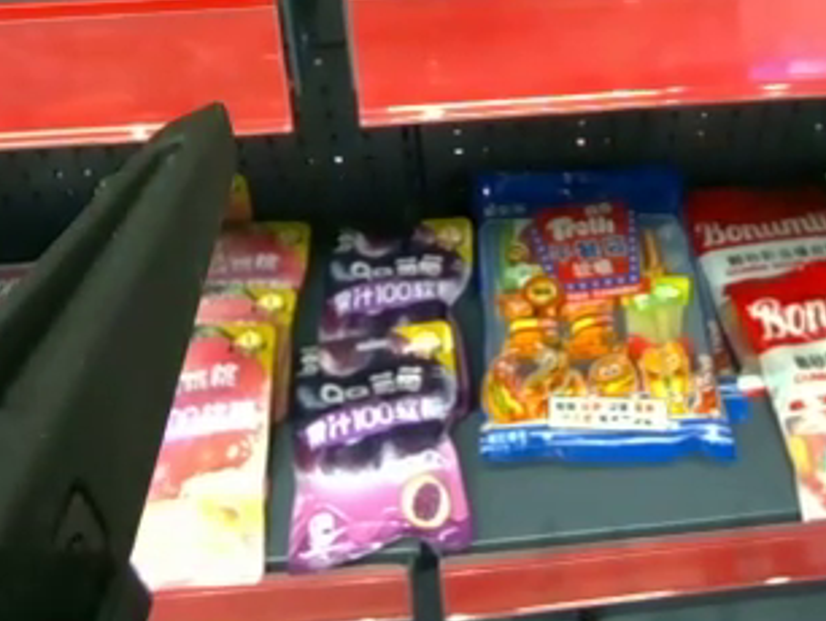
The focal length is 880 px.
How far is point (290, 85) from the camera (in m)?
0.248
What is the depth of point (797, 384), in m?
0.581
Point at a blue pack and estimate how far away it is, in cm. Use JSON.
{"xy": [603, 384], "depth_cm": 57.6}
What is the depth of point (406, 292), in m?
0.641
